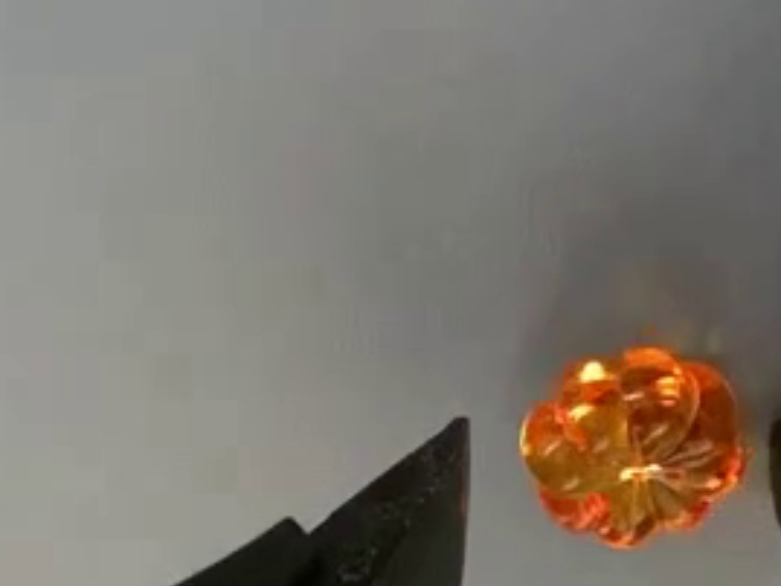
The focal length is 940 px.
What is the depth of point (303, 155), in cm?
11.2
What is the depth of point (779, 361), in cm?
10.7
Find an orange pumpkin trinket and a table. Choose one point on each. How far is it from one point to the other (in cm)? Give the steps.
Orange pumpkin trinket: pixel (631, 448), depth ≈ 10.3 cm
Table: pixel (169, 97), depth ≈ 11.3 cm
Offset across the image ≈ 6.8 cm
Depth offset = 11.3 - 10.3 = 1.0 cm
Straight-line distance = √(offset across the image² + depth offset²) = √(6.8² + 1.0²) = 6.9 cm
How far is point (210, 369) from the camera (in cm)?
12.6
